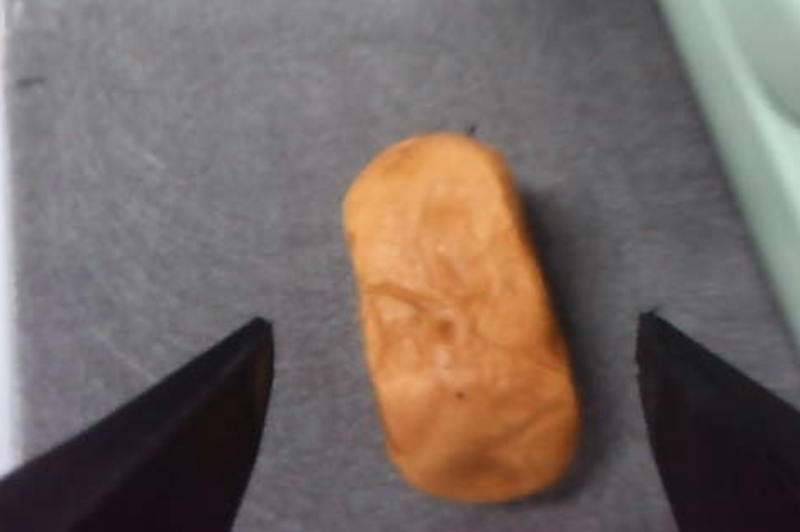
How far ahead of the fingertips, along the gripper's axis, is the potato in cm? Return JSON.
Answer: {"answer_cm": 4.7}
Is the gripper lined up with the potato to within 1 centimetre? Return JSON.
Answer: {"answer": false}
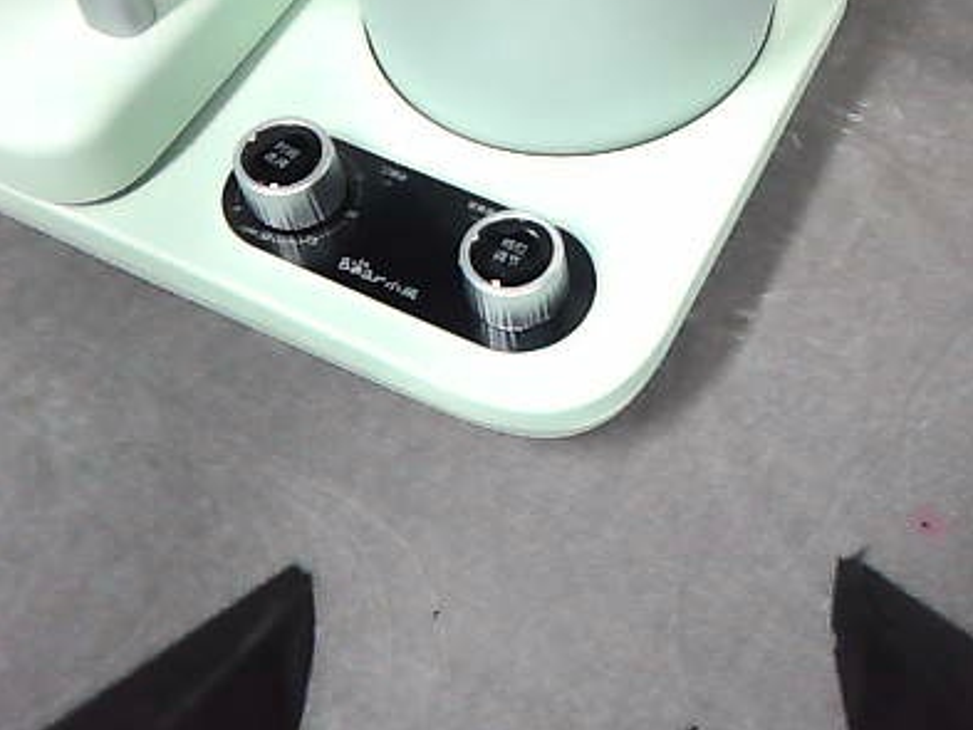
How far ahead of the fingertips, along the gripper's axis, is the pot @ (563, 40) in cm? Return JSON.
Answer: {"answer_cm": 24.4}
